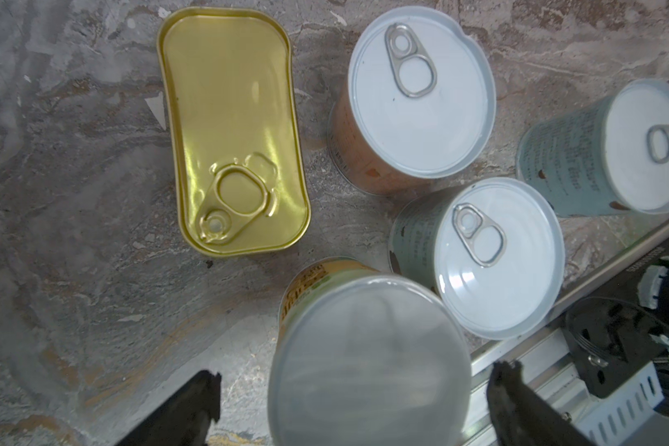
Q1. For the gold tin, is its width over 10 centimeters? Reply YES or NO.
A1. NO.

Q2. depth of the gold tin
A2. 12.2 centimeters.

